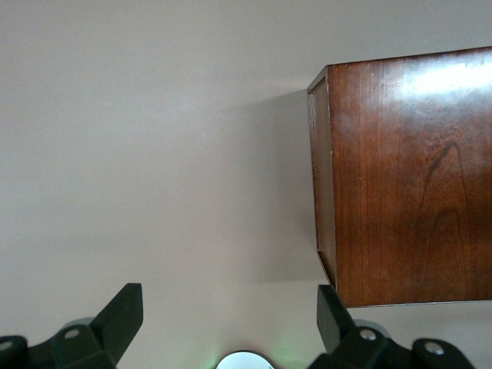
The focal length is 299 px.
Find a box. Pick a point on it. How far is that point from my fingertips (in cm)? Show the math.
Where the fingertips would meet: at (229, 300), depth ≈ 16.4 cm
Box: at (407, 176), depth ≈ 39.6 cm
Ahead = object depth - fingertip depth = 39.6 - 16.4 = 23.2 cm
Right of the fingertips ≈ 22.3 cm
Down from the fingertips ≈ -7.7 cm
Distance = √(ahead² + right² + down²) = √(23.2² + 22.3² + (-7.7)²) = 33.1 cm
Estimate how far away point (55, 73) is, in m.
0.617
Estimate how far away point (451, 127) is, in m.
0.382
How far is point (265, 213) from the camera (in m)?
0.638
